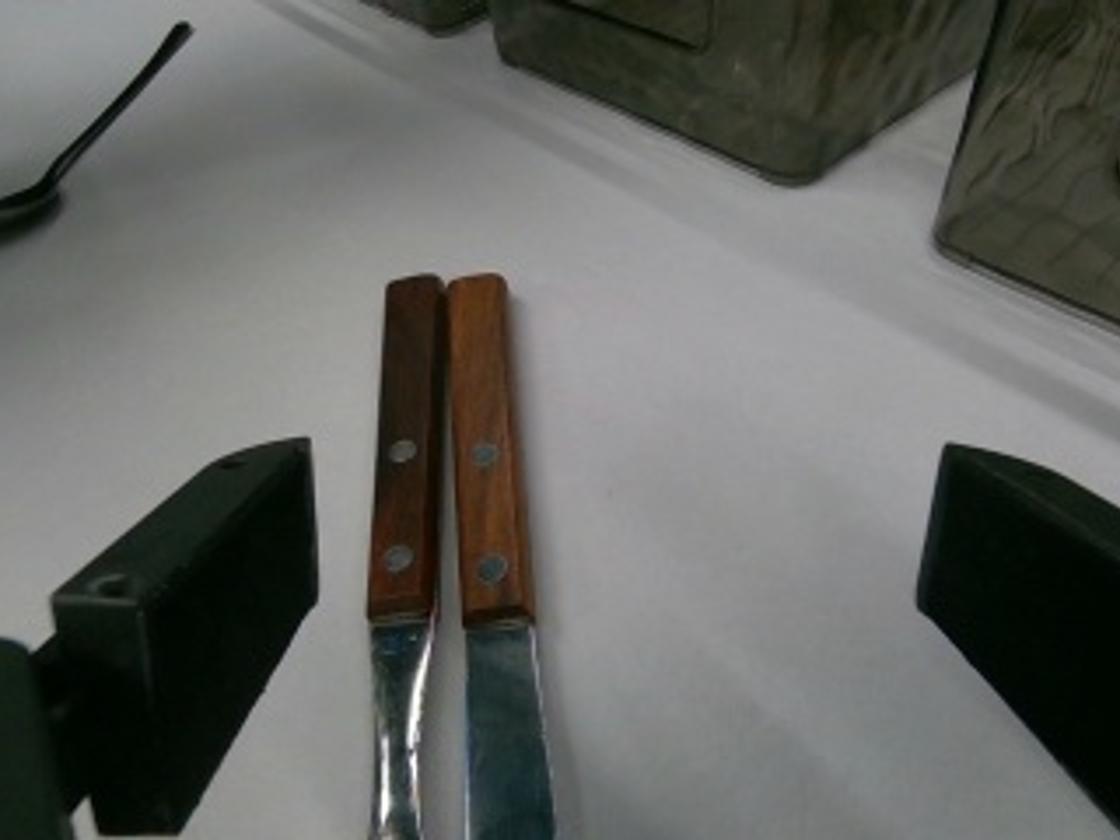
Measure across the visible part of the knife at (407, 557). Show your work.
Actual size ≈ 1.3 cm
Endpoints: (369, 556), (435, 559)
Size in pixels = sqrt((435 - 369)^2 + (559 - 556)^2) = 66 px
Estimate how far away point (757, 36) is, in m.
0.200
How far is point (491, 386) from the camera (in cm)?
17.2
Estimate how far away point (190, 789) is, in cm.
6.9
